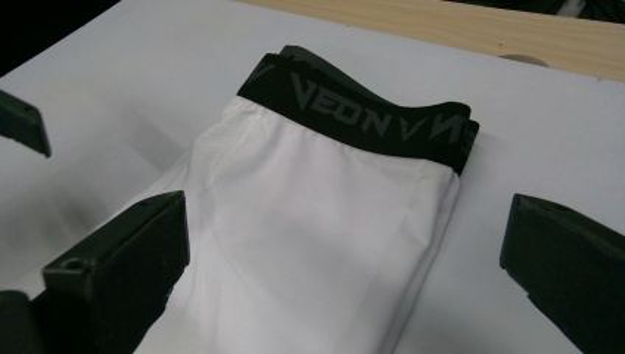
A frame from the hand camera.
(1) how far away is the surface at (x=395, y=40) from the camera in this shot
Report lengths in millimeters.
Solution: 278
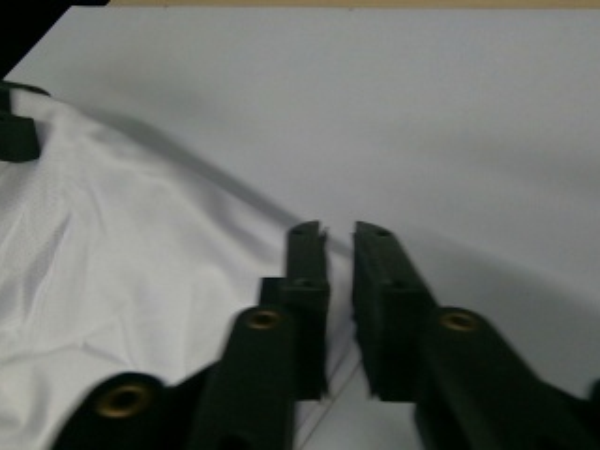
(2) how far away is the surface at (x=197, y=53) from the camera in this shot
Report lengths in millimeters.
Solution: 288
